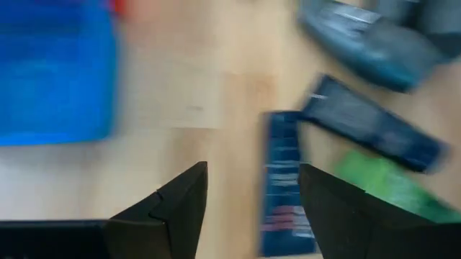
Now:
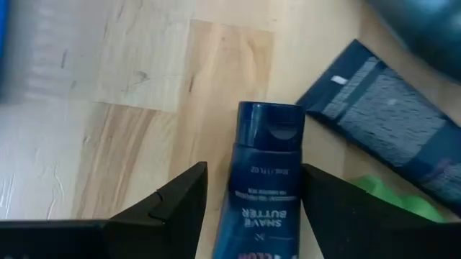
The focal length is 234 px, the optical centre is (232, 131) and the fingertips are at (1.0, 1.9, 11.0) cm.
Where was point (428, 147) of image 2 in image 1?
[376, 126]
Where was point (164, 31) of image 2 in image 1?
[208, 80]
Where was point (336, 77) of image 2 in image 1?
[318, 95]
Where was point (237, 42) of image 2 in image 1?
[254, 84]
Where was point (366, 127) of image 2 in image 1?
[339, 120]
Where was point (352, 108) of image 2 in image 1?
[329, 112]
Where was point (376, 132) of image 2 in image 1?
[344, 122]
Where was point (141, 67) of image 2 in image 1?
[196, 103]
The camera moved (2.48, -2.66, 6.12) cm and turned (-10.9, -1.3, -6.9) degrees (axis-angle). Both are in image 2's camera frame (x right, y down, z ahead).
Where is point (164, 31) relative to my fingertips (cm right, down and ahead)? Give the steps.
Match in image 1: (208, 80)
Lens distortion: small
Corrected for the turn = (208, 80) rotated by (10.9, 1.3, 6.9) degrees = (221, 29)
Parallax in x = 221 − 164 = 57 px
Pixels from centre = 221 − 232 = -11 px
Depth = (focal length × move right − pixels from centre × move ahead) ÷ parallax = (234 × 2.48 − (-11) × 6.12) ÷ 57 = (580.32 − (-67.32)) ÷ 57 = 647.64 ÷ 57 = 11.4 cm
Right of the camera = (x − centre x) × depth ÷ focal length = (164 − 232) × 11.4 ÷ 234 = -3.3 cm
Down from the camera = (y − centre y) × depth ÷ focal length = (31 − 131) × 11.4 ÷ 234 = -4.9 cm
Offset = (right, down, depth) − fingertips = (-3.3, -4.9, 11.4) − (1.0, 1.9, 11.0) = (-4.3, -6.8, 0.4) cm
Between the fingers? no
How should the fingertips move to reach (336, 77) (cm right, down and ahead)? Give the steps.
Match in image 1: (318, 95)
Lens distortion: small
Corrected for the turn = (318, 95) rotated by (10.9, 1.3, 6.9) degrees = (335, 59)
Parallax in y = 59 − 77 = -18 px
Pixels from centre = 59 − 131 = -72 px
Depth = (focal length × move down − pixels from centre × move ahead) ÷ parallax = (234 × (-2.66) − (-72) × 6.12) ÷ (-18) = (-622.44 − (-440.64)) ÷ (-18) = -181.8 ÷ (-18) = 10.1 cm
Right of the camera = (x − centre x) × depth ÷ focal length = (336 − 232) × 10.1 ÷ 234 = 4.5 cm
Down from the camera = (y − centre y) × depth ÷ focal length = (77 − 131) × 10.1 ÷ 234 = -2.3 cm
Offset = (right, down, depth) − fingertips = (4.5, -2.3, 10.1) − (1.0, 1.9, 11.0) = (3.5, -4.2, -0.9) cm
Between the fingers? no
